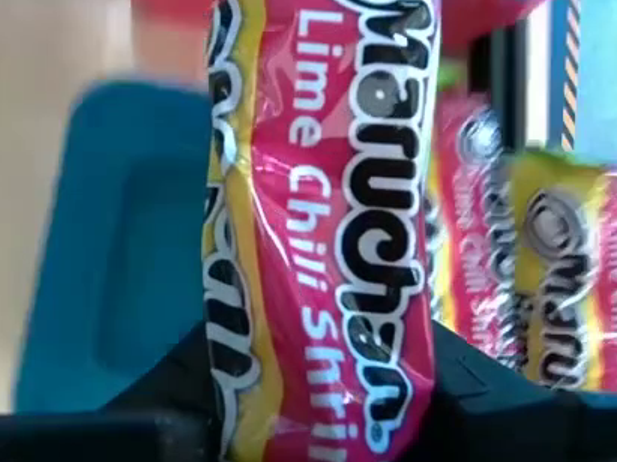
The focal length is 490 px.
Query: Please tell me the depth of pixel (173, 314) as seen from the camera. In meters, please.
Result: 0.218m
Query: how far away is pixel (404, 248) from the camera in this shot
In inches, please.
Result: 2.5in
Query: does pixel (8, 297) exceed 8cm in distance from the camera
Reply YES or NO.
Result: YES
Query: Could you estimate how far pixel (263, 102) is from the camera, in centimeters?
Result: 6.1cm
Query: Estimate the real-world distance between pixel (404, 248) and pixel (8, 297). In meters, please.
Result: 0.205m
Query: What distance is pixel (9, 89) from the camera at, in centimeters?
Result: 20.8cm
